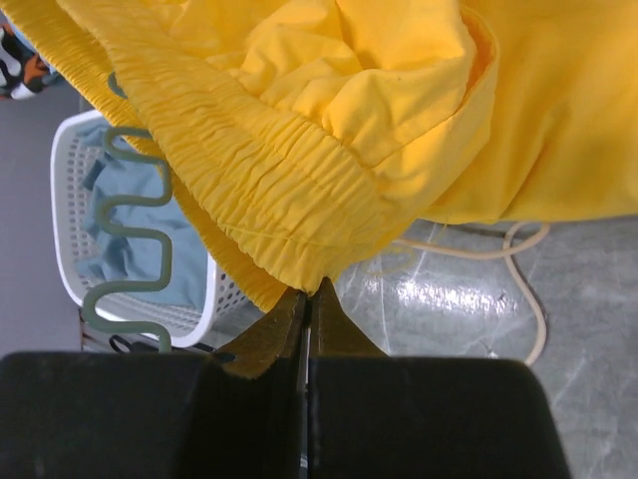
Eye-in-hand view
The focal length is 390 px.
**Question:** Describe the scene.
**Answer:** A gripper with dark fingers is at the edge of a bright yellow garment with a gathered, elastic-looking band. A white basket with blue-grey cloth in it sits to the left, near a wavy grey-green object. Below the garment is a shiny grey surface with a pale cord on it.

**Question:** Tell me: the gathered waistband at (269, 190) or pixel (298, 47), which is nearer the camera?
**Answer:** gathered waistband at (269, 190)

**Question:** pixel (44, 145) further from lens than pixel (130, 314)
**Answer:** yes

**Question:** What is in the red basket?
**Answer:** The basket is white, not red, and it holds blue-grey cloth.

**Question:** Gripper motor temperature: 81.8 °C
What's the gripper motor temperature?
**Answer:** 81.8 °C

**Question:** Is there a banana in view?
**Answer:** No, there isn't one.

